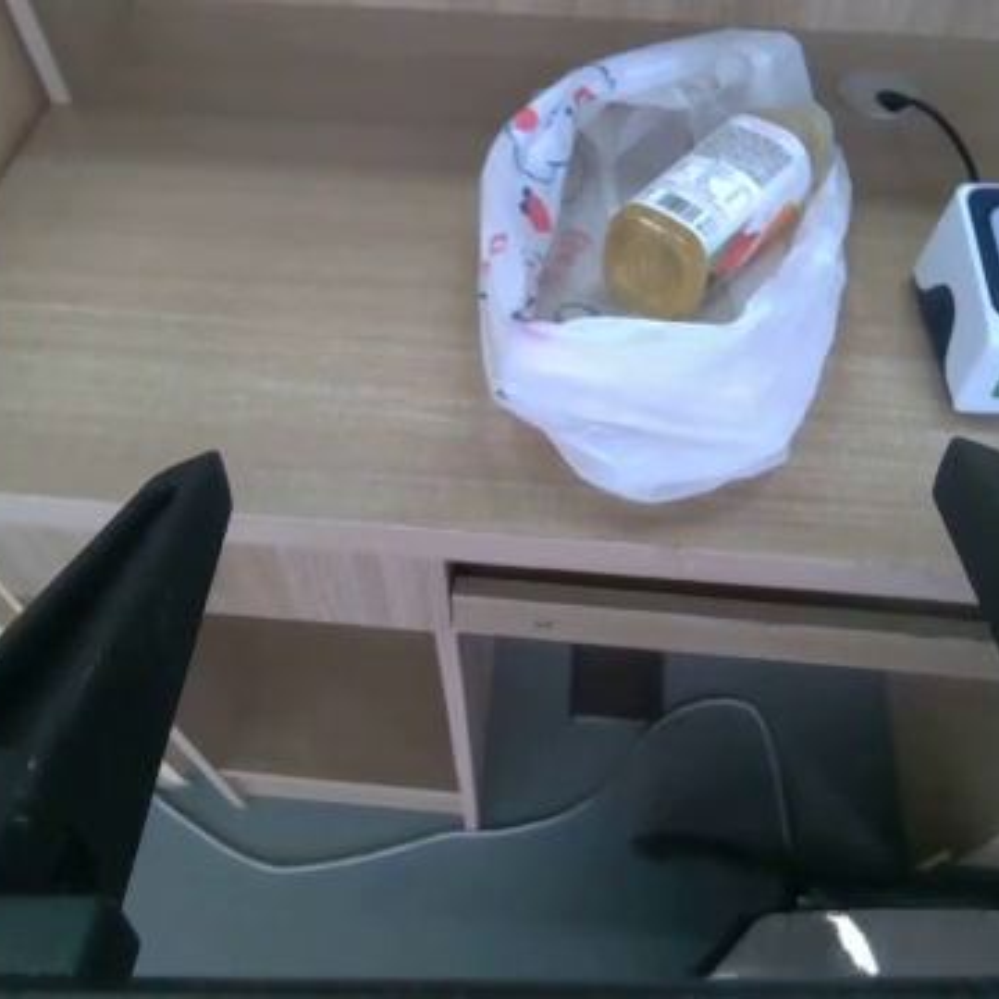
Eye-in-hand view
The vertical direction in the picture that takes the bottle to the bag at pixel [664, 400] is down.
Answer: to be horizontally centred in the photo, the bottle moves left.
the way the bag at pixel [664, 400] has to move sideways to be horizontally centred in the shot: left.
